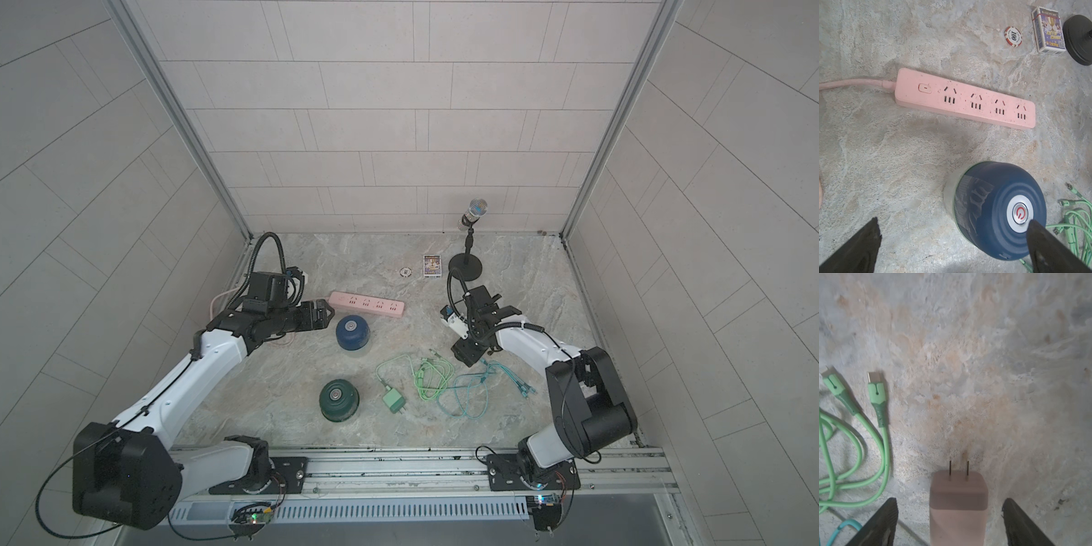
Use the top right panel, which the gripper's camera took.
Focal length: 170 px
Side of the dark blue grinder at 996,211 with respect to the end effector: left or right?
right
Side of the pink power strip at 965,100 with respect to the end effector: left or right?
right
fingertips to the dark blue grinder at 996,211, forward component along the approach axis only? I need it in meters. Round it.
0.03
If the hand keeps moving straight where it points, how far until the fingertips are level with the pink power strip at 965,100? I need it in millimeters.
172
